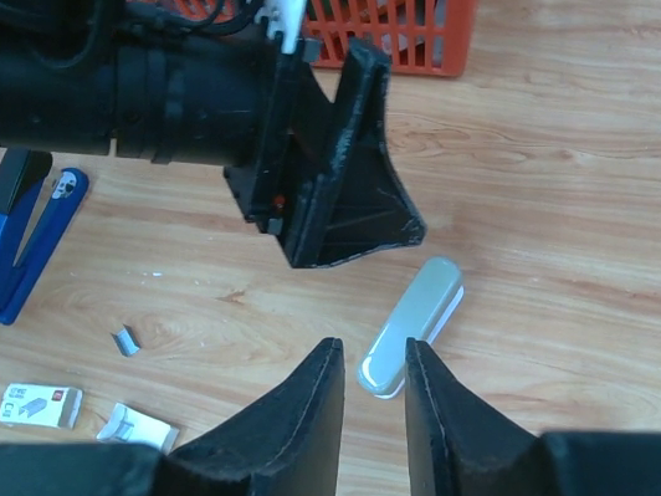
The small white staple box has a width of 1.2 inches.
The red basket at x=431, y=31 lies at roughly 16.3 inches from the camera.
The length of the small white staple box is about 2.4 inches.
Taking depth into account, the red basket at x=431, y=31 and the small white staple box at x=36, y=404 are 16.5 inches apart.
